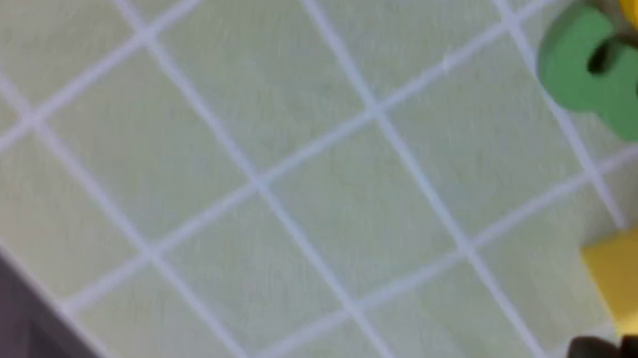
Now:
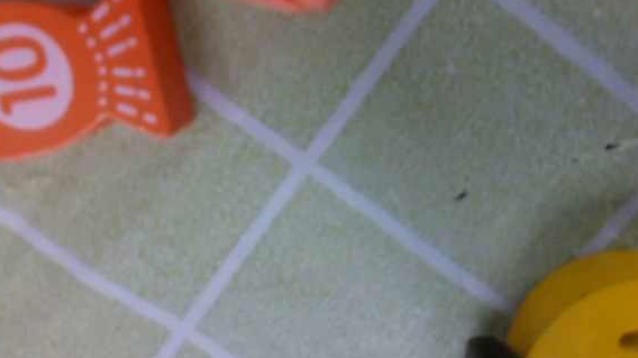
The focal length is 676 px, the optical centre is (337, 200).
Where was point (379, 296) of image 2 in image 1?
out of view
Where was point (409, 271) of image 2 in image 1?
out of view
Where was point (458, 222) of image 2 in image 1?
out of view
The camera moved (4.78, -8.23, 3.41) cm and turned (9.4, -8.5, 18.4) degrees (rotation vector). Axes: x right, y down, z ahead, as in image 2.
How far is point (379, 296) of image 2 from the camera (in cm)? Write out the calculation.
In image 1: out of view, so can't triangulate
Depth by eye ≈ 12.4 cm
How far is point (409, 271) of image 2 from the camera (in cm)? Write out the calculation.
In image 1: out of view, so can't triangulate
Depth by eye ≈ 12.2 cm
